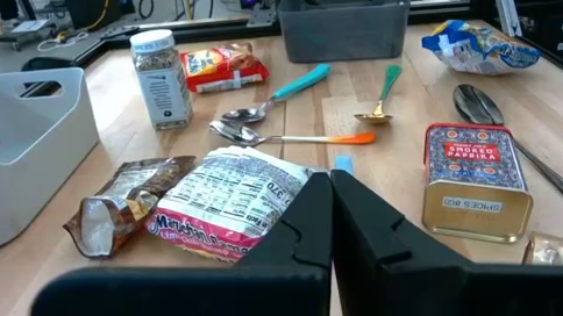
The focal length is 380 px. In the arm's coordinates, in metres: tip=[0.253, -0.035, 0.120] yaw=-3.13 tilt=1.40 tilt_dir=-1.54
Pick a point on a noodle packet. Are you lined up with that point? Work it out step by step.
Noodle packet: pixel (222, 212)
Spot straight below the gripper: below the image
Error right in the image: about -0.064 m
Error up in the image: about 0.095 m
Image right, in the arm's axes = (cos(yaw), sin(yaw)) = (cos(-3.13), sin(-3.13)) = (-1.000, -0.012)
Image up, in the arm's axes = (-sin(yaw), cos(yaw)) = (0.012, -1.000)
Move = error right * image right + error up * image up = -0.064 * (-1.000, -0.012) + 0.095 * (0.012, -1.000) = (0.065, -0.094) m
Target = tip + move = (0.253, -0.035) + (0.065, -0.094) = (0.318, -0.129) m
Length of the move = sqrt(0.065^2 + (-0.094)^2) = 0.114 m
Lined up (within 0.02 m)? 0.114 >= 0.02, so no
